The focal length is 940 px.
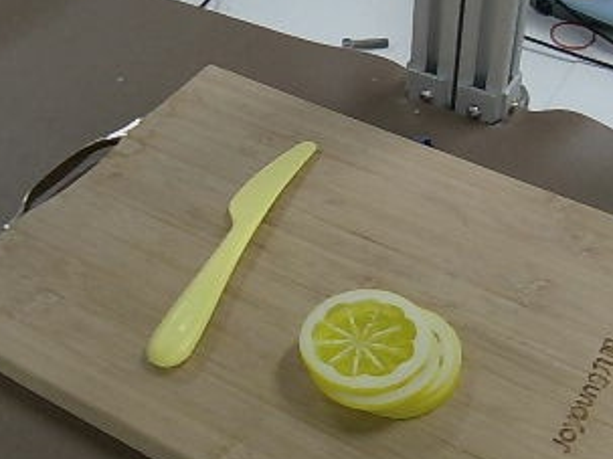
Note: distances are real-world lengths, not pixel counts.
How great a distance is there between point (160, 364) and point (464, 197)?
0.19m

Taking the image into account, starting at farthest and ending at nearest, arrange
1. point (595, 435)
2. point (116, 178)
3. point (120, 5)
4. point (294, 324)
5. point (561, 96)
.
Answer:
1. point (561, 96)
2. point (120, 5)
3. point (116, 178)
4. point (294, 324)
5. point (595, 435)

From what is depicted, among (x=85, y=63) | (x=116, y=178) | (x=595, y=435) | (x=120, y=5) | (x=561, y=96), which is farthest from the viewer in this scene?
(x=561, y=96)

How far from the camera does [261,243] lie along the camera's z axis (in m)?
0.49

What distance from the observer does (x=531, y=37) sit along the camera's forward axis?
0.84m

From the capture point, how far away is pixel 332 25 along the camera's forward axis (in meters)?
0.86

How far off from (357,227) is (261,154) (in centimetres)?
8.1

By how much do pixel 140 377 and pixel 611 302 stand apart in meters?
0.23

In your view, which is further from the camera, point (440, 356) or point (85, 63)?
point (85, 63)

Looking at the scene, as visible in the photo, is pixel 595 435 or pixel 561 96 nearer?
pixel 595 435

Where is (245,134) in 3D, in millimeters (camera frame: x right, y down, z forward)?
(-35, -56, 556)

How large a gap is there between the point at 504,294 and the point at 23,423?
23.5cm

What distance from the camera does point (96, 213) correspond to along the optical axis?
0.51 meters

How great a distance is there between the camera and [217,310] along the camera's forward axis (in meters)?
0.46

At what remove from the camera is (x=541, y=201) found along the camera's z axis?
1.659 feet

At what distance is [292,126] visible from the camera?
55.9cm

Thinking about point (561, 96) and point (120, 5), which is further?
point (561, 96)

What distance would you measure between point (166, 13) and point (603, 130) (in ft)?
1.05

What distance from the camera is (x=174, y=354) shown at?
0.43 meters

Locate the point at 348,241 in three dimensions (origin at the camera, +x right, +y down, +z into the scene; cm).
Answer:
(2.2, 0.6, 48.9)

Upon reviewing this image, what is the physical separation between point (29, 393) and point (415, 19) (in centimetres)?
30.0

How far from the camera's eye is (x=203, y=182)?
526 millimetres

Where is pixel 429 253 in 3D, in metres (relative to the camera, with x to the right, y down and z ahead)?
(0.064, 0.013, 0.479)
